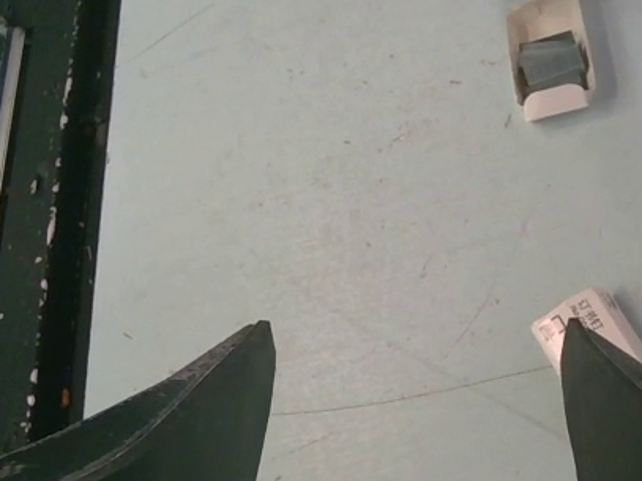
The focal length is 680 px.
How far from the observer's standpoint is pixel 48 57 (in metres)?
0.494

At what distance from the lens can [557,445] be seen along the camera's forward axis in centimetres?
25.7

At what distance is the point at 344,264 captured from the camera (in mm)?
332

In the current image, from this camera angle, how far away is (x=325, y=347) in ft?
1.052

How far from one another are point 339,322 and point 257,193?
3.58 inches

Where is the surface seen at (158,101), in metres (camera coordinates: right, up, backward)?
(-0.095, 0.083, -0.431)

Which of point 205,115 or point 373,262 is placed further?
point 205,115

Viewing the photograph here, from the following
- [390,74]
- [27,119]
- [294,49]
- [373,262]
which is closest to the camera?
[373,262]

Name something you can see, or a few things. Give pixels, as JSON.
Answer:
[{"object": "white box", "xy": [595, 320]}]

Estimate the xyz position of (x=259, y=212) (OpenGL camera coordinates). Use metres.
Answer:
(-0.031, 0.015, -0.366)

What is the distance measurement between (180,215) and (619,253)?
0.769 feet

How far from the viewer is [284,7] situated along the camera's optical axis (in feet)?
1.351

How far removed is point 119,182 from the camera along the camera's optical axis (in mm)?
423

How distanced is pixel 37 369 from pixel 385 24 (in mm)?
269

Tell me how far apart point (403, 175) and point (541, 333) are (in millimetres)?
111

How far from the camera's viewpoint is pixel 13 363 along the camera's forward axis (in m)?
0.406

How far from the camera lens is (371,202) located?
1.104 feet

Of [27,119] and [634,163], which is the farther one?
[27,119]
